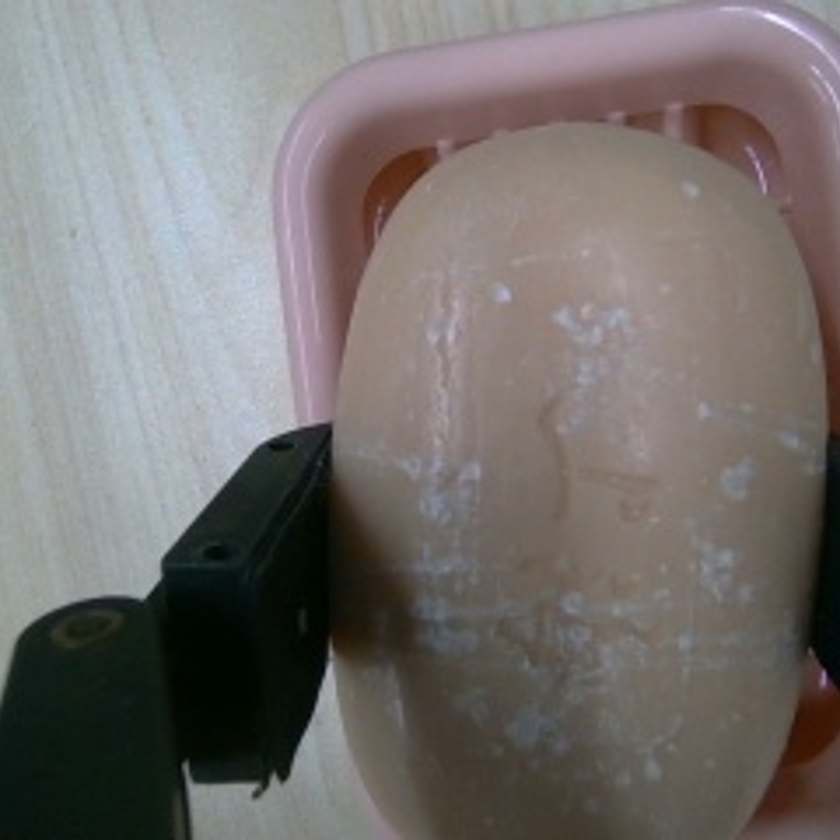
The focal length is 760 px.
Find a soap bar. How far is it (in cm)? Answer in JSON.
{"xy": [579, 488], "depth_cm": 6.8}
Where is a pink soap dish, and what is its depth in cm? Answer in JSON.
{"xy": [729, 75], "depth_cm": 10.3}
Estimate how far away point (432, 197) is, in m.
0.07
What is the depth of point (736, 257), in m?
0.07
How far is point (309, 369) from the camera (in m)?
0.11
